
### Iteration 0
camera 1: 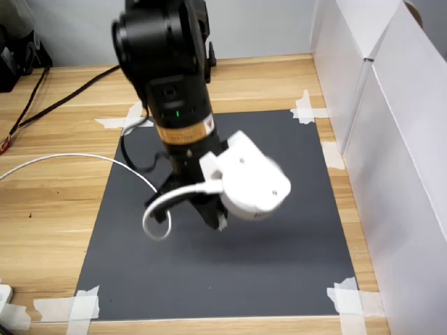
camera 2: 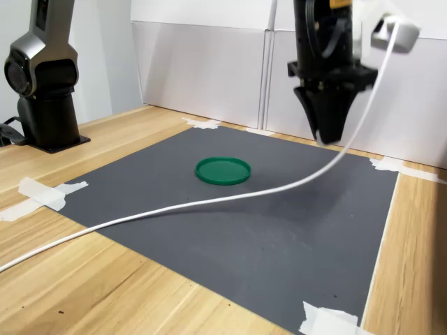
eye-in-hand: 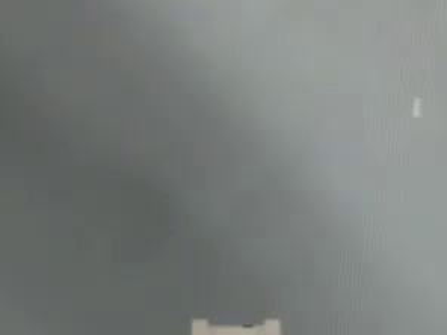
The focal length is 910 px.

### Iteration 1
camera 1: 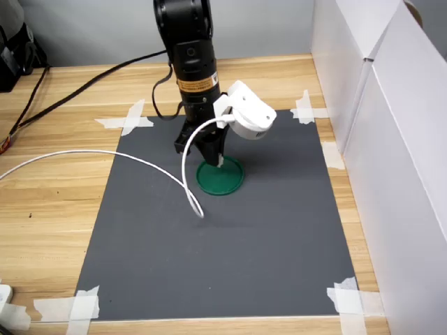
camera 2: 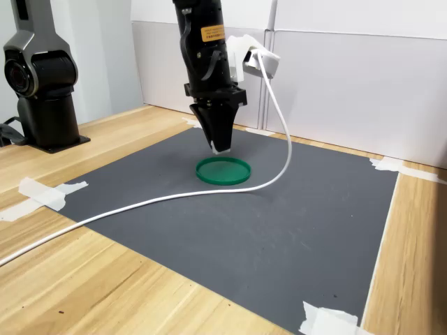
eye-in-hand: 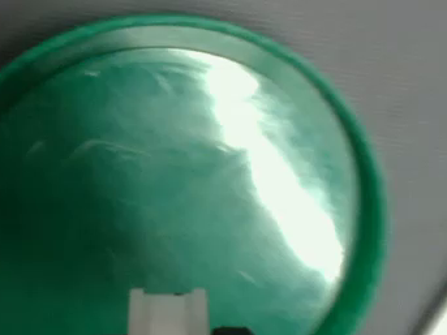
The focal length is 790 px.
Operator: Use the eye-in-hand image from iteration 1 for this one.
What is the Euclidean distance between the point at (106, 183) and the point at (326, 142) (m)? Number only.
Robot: 0.041
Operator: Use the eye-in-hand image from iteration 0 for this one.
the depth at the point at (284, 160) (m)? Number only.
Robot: 0.207
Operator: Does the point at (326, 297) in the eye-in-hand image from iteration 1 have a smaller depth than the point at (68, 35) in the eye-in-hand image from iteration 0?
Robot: yes
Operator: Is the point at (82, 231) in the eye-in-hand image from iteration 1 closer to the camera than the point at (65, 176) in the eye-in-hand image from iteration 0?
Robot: yes
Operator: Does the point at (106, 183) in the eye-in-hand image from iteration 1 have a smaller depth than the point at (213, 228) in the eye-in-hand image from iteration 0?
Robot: yes
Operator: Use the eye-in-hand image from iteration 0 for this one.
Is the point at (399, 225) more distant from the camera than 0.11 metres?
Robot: yes
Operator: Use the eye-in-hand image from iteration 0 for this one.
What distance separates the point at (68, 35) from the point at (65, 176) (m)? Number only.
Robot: 0.032
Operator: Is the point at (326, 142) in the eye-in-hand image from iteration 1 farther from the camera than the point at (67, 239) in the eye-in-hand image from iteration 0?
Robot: no
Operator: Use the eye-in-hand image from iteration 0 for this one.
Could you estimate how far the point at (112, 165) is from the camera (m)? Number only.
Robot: 0.206
